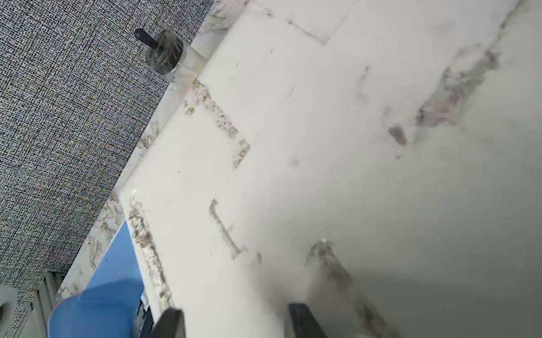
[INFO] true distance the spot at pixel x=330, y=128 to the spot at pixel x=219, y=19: 52.6 centimeters
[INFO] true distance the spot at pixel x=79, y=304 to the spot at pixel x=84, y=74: 46.7 centimeters
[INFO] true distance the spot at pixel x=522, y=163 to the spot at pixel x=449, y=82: 2.7 centimeters
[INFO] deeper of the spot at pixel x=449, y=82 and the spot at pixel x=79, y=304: The spot at pixel x=79, y=304
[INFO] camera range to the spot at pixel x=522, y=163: 8.3 centimeters
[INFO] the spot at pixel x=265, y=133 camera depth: 12.9 centimeters
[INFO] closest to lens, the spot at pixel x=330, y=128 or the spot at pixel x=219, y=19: The spot at pixel x=330, y=128
